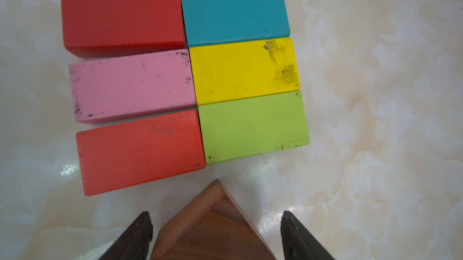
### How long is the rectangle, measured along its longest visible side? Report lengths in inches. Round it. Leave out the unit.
2

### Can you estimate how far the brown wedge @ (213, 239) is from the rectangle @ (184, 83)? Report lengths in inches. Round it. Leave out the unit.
3

